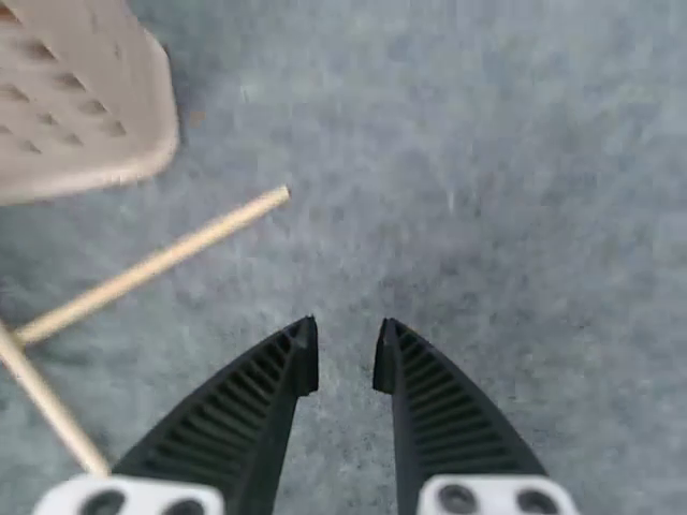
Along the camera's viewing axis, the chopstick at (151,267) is 19.6 centimetres out.
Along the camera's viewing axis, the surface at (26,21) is 12.2 centimetres out.
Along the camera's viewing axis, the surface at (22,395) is 18.3 centimetres out.
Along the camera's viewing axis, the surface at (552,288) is 19.3 centimetres out.
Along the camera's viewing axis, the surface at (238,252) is 20.0 centimetres out.
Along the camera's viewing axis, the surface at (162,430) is 8.8 centimetres out.
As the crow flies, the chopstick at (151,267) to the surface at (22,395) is 6.7 centimetres.
